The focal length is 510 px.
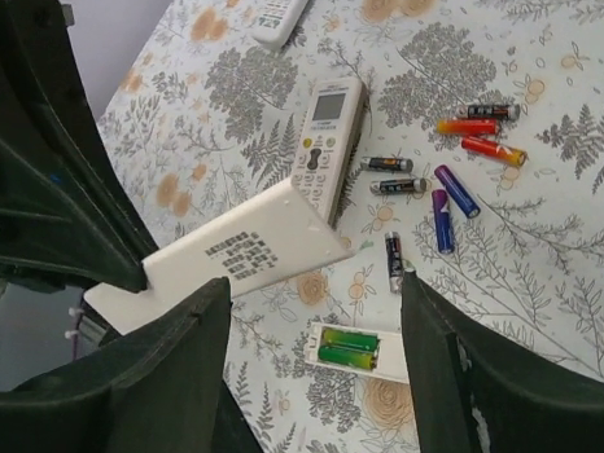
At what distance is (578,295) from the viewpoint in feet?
0.90

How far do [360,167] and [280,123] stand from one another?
0.12 metres

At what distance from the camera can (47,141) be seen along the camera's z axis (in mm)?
201

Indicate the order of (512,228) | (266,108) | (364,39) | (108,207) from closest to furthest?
(108,207)
(512,228)
(364,39)
(266,108)

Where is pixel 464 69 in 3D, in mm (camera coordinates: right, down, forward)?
(118, -114, 364)

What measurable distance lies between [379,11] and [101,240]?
0.34 m

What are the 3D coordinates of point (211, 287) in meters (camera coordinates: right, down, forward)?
(-0.023, 0.016, 0.132)

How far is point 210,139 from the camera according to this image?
1.812 ft

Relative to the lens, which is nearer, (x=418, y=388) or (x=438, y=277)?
(x=418, y=388)

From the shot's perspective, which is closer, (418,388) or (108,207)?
(418,388)

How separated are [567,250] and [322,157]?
192 millimetres

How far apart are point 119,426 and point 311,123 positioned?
371 millimetres

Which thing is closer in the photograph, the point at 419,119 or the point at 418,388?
the point at 418,388

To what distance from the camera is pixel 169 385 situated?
8.7 centimetres

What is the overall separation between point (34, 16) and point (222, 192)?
0.32 m

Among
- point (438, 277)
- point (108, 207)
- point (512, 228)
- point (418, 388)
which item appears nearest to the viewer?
point (418, 388)

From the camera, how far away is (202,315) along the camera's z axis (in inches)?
4.39

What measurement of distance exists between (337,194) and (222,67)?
0.27 metres

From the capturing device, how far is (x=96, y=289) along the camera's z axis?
0.731 ft

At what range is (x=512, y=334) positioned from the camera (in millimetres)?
292

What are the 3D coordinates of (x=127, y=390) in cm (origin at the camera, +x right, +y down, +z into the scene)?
(-2.4, 2.2, 7.0)

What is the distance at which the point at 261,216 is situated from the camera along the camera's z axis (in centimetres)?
15.3

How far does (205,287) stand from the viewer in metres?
0.13
